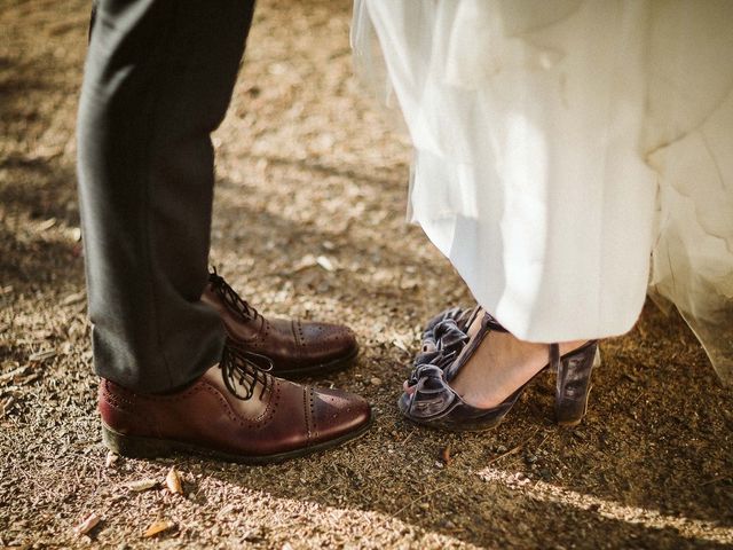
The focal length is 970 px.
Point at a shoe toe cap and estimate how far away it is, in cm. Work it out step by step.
Position in the image: (338, 414)
Endpoints: (312, 413), (370, 415)
Apparent span = √((370 - 312)² + (415 - 413)²) = 58 px
Physical span ≈ 6.5 cm
Depth = focal length · physical span / apparent span = 970 · 6.5 / 58 = 108.7 cm
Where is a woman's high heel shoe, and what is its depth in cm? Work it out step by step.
Position in the image: (466, 416)
Endpoints: (397, 402), (590, 372)
Apparent span = √((590 - 397)² + (402 - 372)²) = 195 px
Physical span ≈ 21.9 cm
Depth = focal length · physical span / apparent span = 970 · 21.9 / 195 = 108.9 cm
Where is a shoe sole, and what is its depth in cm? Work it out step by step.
Position in the image: (194, 449)
Endpoints: (104, 445), (361, 435)
Apparent span = √((361 - 104)² + (445 - 435)²) = 257 px
Physical span ≈ 28.0 cm
Depth = focal length · physical span / apparent span = 970 · 28.0 / 257 = 105.7 cm
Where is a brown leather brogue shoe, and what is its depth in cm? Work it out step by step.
Position in the image: (231, 416)
Endpoints: (103, 418), (369, 414)
Apparent span = √((369 - 103)² + (418 - 414)²) = 266 px
Physical span ≈ 28.8 cm
Depth = focal length · physical span / apparent span = 970 · 28.8 / 266 = 105.0 cm
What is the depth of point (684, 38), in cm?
91.9
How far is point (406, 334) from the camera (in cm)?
129.3
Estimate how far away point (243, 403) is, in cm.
104.8
